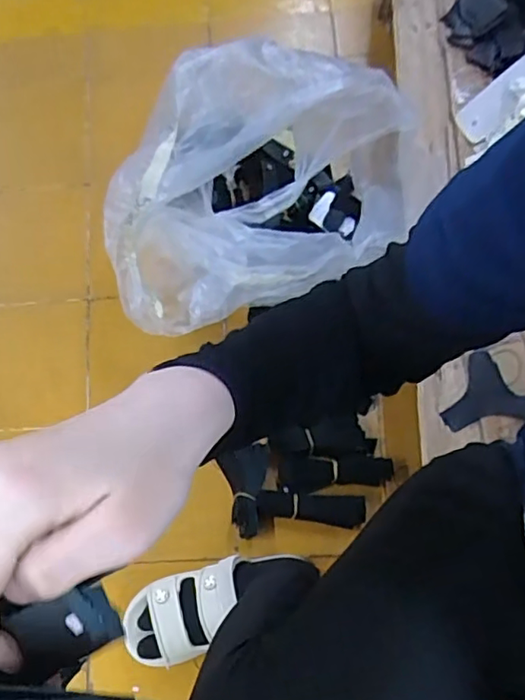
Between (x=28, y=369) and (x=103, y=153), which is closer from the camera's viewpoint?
(x=28, y=369)

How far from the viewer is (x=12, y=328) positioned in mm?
854

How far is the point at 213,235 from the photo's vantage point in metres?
0.77

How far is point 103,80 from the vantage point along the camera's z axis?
3.440 feet

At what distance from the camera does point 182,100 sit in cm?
76.8

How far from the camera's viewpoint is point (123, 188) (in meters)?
0.76

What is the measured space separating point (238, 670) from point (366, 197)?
2.467 ft

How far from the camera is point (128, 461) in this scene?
20.9cm

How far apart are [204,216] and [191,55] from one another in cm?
16.3

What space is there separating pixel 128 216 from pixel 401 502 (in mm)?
477

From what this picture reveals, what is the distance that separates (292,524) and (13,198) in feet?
2.19

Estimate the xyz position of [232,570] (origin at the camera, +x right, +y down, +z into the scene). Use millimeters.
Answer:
(-36, 259, 639)

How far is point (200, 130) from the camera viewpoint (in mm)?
752

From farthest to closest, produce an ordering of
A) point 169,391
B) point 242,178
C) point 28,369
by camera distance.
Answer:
point 242,178
point 28,369
point 169,391

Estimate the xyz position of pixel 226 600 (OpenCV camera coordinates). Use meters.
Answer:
(-0.040, 0.281, 0.602)

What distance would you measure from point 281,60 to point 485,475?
50.5 centimetres

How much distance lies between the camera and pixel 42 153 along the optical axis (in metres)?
0.98

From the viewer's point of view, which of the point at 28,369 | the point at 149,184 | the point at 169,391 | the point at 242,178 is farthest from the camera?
the point at 242,178

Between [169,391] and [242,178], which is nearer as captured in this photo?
[169,391]

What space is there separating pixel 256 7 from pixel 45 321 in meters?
0.67

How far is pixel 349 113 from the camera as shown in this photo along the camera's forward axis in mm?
785

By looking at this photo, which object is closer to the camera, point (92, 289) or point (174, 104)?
point (174, 104)

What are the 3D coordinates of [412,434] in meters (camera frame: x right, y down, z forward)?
(0.189, 0.122, 0.794)
